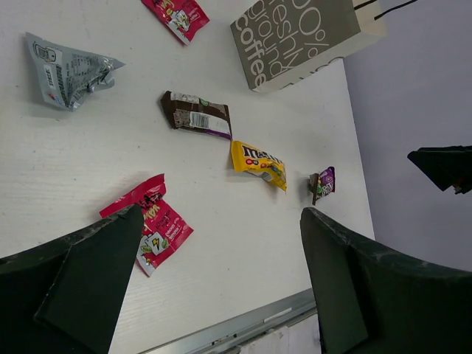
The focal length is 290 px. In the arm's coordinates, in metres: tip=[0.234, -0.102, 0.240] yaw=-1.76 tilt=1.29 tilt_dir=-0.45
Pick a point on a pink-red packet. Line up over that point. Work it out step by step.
Pink-red packet: at (166, 230)
Going straight down, the gripper lands at: (82, 241)
Offset right in the image ≈ 0.092 m
Offset up in the image ≈ 0.020 m
Image right, in the arm's axes = (cos(yaw), sin(yaw)) = (cos(-1.76), sin(-1.76)) = (-0.188, -0.982)
Image up, in the arm's axes = (-sin(yaw), cos(yaw)) = (0.982, -0.188)
Move = offset right * image right + offset up * image up = 0.092 * (-0.188, -0.982) + 0.020 * (0.982, -0.188) = (0.002, -0.094) m
New position = tip + move = (0.234, -0.102) + (0.002, -0.094) = (0.236, -0.196) m
Length of the move = sqrt(0.002^2 + (-0.094)^2) = 0.094 m
Lined up before moving (within 0.02 m)? 0.094 >= 0.02, so no
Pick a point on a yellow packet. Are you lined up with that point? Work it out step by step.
Yellow packet: at (251, 160)
Going straight down, the gripper lands at: (82, 241)
Offset right in the image ≈ 0.224 m
Offset up in the image ≈ 0.142 m
Image right, in the arm's axes = (cos(yaw), sin(yaw)) = (cos(-1.76), sin(-1.76)) = (-0.188, -0.982)
Image up, in the arm's axes = (-sin(yaw), cos(yaw)) = (0.982, -0.188)
Move = offset right * image right + offset up * image up = 0.224 * (-0.188, -0.982) + 0.142 * (0.982, -0.188) = (0.097, -0.247) m
New position = tip + move = (0.234, -0.102) + (0.097, -0.247) = (0.331, -0.349) m
Length of the move = sqrt(0.097^2 + (-0.247)^2) = 0.265 m
Lined up (within 0.02 m)? 0.265 >= 0.02, so no
